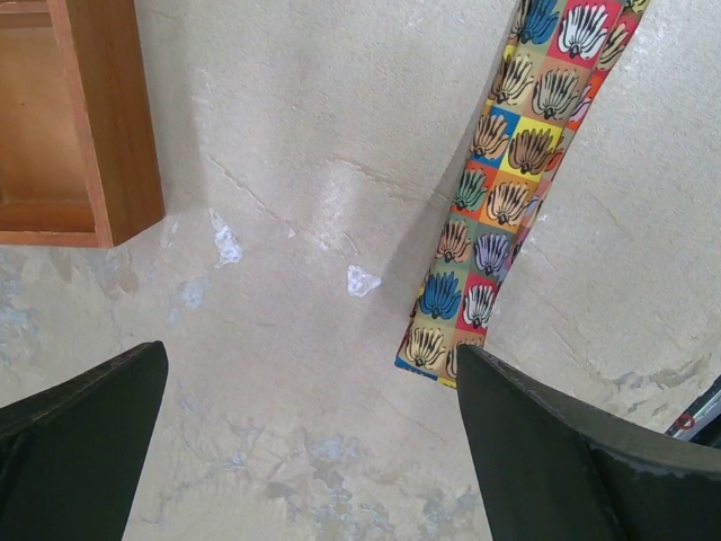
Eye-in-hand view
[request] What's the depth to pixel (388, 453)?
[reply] 285 mm.
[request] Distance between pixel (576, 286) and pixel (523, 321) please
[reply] 30 mm.
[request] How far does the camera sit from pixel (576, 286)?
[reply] 236 mm.
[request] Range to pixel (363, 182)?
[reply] 225 mm.
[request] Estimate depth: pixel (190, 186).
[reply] 233 mm.
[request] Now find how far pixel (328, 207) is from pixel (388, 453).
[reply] 150 mm.
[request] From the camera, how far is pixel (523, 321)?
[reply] 245 mm.
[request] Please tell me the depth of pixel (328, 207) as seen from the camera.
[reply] 232 mm.
